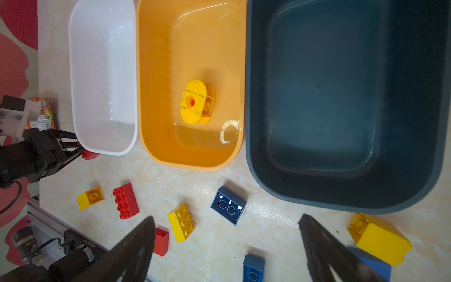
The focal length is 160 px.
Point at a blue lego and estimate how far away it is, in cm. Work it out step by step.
Position in the image: (227, 204)
Opposite edges: (215, 196), (241, 213)
Span in pixels = √((241 − 215)² + (213 − 196)²) = 31 px
Real span ≈ 4.7 cm
Depth = focal length × real span ÷ span in pixels = 160 × 4.7 ÷ 31 = 24.3 cm
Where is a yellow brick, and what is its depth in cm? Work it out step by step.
Position in the image: (180, 220)
Opposite edges: (171, 226), (191, 219)
Span in pixels = √((191 − 171)² + (226 − 219)²) = 21 px
Real span ≈ 3.5 cm
Depth = focal length × real span ÷ span in pixels = 160 × 3.5 ÷ 21 = 26.7 cm
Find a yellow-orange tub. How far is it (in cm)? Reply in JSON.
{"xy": [191, 34], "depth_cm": 26.8}
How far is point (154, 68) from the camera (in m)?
0.26
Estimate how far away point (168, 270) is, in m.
0.33
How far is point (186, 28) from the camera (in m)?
0.27
